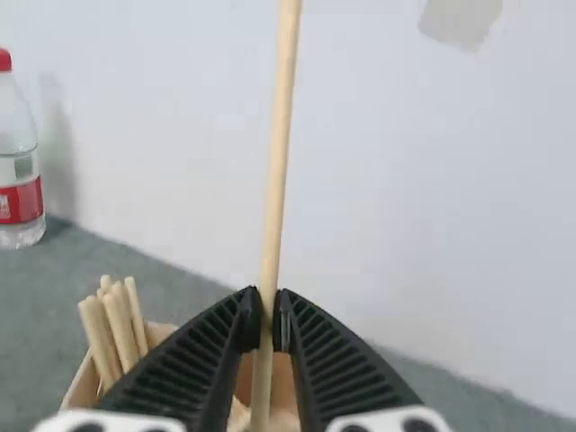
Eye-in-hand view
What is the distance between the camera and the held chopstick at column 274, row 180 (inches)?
5.1
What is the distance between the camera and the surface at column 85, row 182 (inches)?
22.1
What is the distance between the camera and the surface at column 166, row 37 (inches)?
17.2
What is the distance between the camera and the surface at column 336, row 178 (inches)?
17.4
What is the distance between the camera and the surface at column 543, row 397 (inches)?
17.5
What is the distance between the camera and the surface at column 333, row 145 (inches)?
16.8
